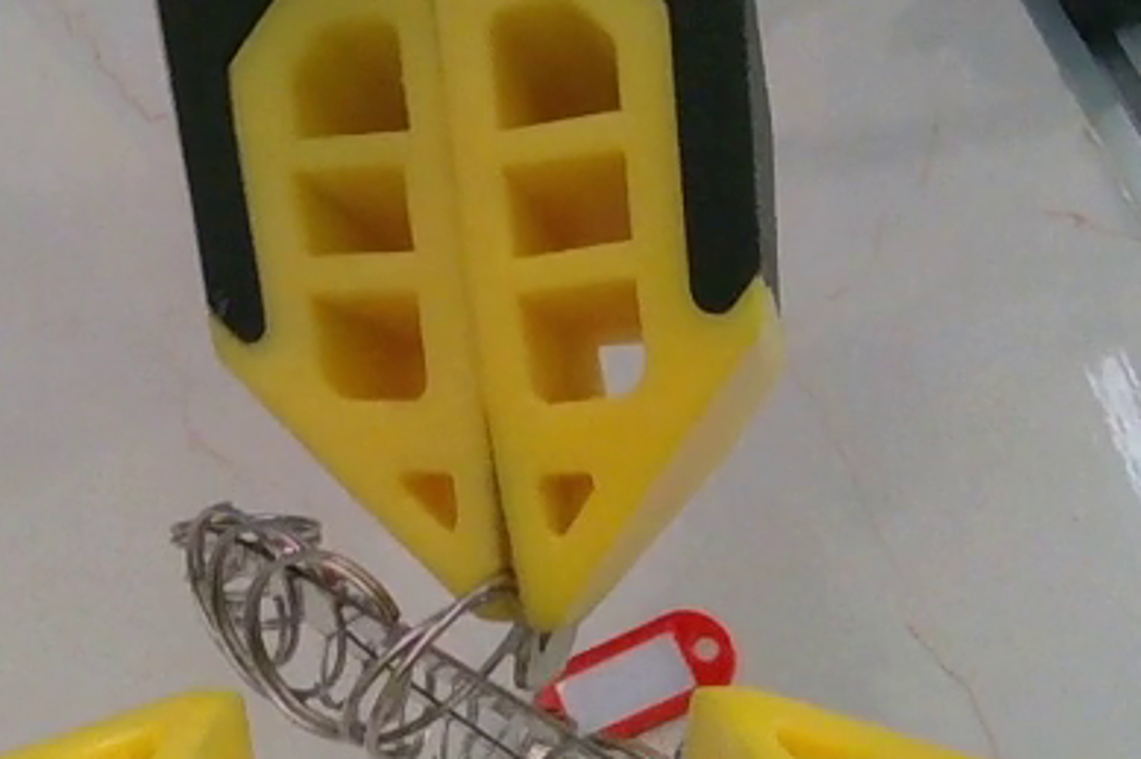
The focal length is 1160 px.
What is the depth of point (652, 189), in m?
0.096
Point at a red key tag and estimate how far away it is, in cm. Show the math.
Position in the image: (640, 675)
Endpoints: (561, 715), (730, 640)
Size in the image = √((730 − 561)² + (715 − 640)²) = 185 px
Actual size ≈ 4.3 cm
Distance = focal length × actual size ÷ size in the image = 1160 × 4.3 ÷ 185 = 27.0 cm
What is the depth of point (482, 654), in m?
0.278
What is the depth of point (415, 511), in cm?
10.8
